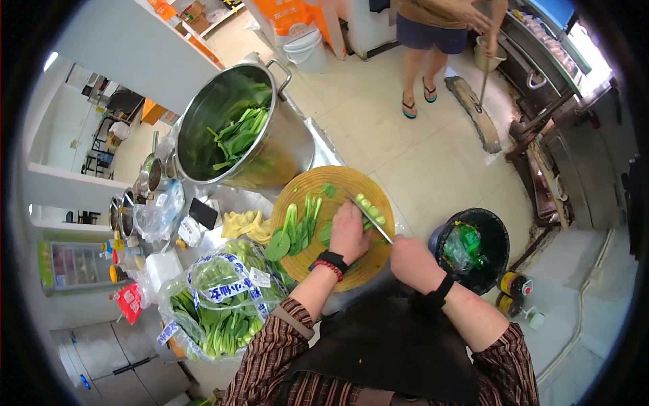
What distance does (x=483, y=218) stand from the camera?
817 mm

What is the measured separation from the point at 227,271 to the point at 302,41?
1.562 metres

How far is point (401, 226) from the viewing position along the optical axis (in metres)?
1.325

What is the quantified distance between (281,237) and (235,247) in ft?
0.477

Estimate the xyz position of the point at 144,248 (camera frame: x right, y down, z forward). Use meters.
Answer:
(-1.093, 0.242, 0.853)

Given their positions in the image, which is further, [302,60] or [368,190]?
[302,60]

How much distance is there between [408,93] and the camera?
125.7 cm

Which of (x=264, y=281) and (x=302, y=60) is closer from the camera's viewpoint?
(x=264, y=281)

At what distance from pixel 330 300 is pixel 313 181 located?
1.220 feet

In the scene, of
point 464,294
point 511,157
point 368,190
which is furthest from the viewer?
point 511,157

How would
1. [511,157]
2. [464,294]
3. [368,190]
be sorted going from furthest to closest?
1. [511,157]
2. [368,190]
3. [464,294]

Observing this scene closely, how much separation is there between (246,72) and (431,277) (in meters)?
0.870

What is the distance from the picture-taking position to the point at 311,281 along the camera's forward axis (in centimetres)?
39.6

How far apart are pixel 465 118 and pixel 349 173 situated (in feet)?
4.387

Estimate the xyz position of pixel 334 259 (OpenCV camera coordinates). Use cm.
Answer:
(1.5, 10.9, 42.6)

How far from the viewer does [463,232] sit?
1037 mm

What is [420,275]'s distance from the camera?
12.55 inches

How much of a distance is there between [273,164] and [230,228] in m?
0.284

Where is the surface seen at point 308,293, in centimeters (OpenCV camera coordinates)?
(-3.8, 16.8, 38.0)

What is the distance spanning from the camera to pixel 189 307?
0.520 m

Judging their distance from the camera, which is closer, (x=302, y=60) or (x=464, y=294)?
(x=464, y=294)

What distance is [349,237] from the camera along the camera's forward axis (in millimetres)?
448

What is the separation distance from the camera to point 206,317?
0.496 m
